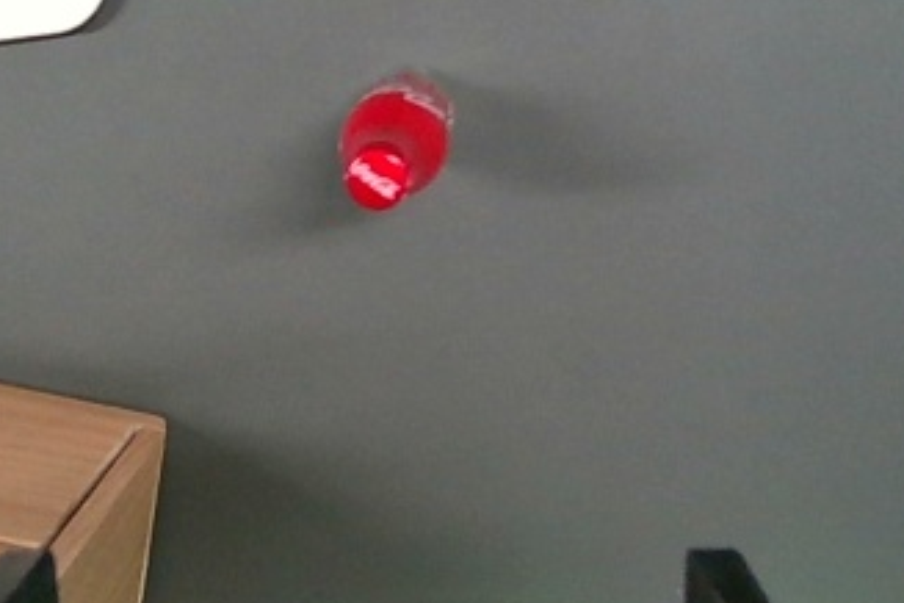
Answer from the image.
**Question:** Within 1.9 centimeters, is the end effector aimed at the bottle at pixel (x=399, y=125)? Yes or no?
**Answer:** no

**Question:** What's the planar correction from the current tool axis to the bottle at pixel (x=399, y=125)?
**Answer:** Left 0.2 inches, up 1.8 inches.

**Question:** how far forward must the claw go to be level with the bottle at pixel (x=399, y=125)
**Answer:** Approx. 13.4 inches.

